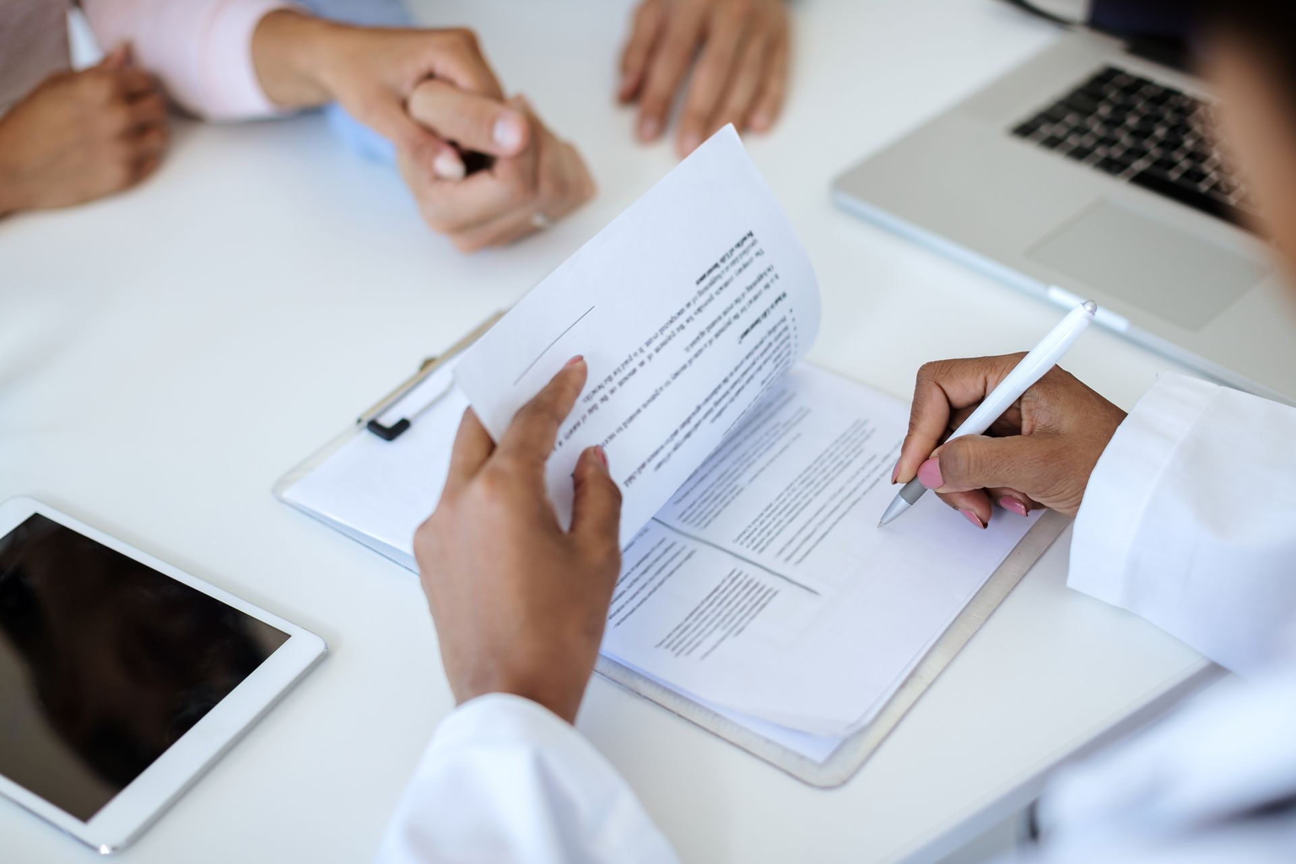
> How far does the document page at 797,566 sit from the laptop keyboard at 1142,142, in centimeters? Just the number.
38.3
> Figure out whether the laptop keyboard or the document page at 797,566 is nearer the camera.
document page
